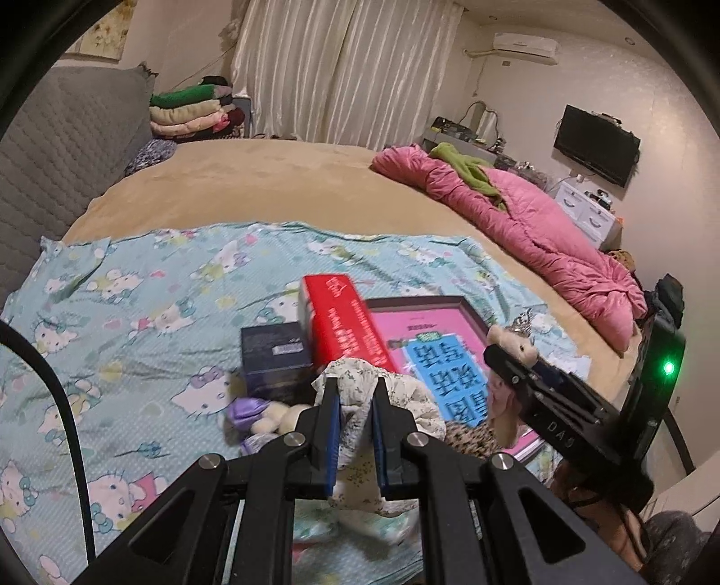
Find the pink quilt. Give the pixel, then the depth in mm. (517, 224), 857 mm
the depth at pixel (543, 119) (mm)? 1686
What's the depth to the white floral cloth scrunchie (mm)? 106
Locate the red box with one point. (342, 323)
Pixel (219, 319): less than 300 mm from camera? No
